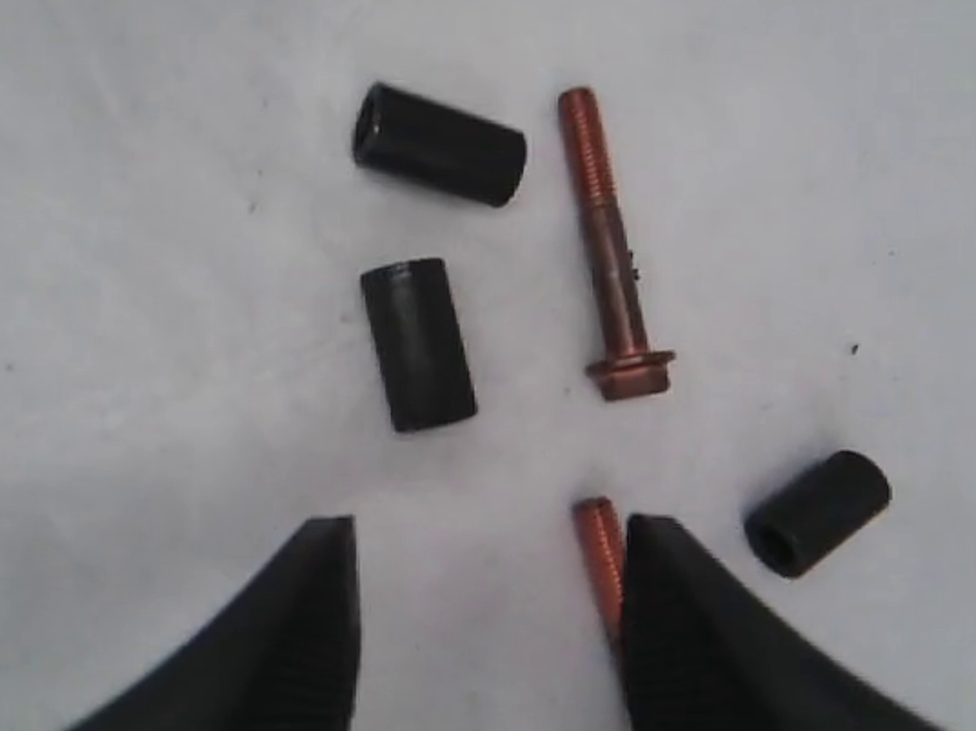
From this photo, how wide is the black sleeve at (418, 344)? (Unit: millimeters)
about 17 millimeters
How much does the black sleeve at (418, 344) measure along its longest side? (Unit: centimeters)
about 3.2 centimeters
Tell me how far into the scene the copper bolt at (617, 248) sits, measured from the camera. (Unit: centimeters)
about 19.4 centimeters
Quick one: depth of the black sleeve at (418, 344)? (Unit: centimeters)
about 17.0 centimeters
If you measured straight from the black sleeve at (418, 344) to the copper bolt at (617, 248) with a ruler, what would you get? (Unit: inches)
about 2.0 inches
